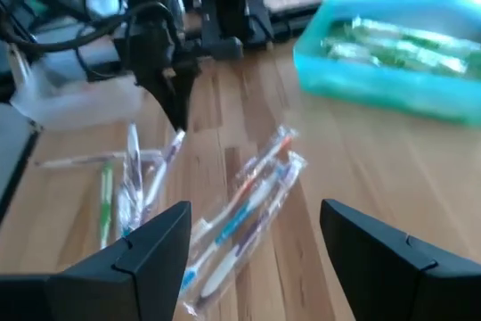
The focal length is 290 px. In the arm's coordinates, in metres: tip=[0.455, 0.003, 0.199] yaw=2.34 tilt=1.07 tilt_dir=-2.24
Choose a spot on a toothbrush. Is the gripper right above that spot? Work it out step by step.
Toothbrush: pixel (260, 193)
Going straight down, the gripper lands at: (295, 319)
Offset right in the picture ≈ -0.023 m
Offset up in the picture ≈ 0.133 m
Picture right, in the arm's axes = (cos(yaw), sin(yaw)) = (cos(2.34), sin(2.34)) = (-0.696, 0.718)
Picture up, in the arm's axes = (-sin(yaw), cos(yaw)) = (-0.718, -0.696)
Move = offset right · picture right + offset up · picture up = -0.023 · (-0.696, 0.718) + 0.133 · (-0.718, -0.696) = (-0.079, -0.109) m
Target = tip + move = (0.455, 0.003) + (-0.079, -0.109) = (0.376, -0.106) m
Length of the move = √((-0.079)² + (-0.109)²) = 0.135 m
Lined up (within 0.02 m)? 0.135 ≥ 0.02, so no
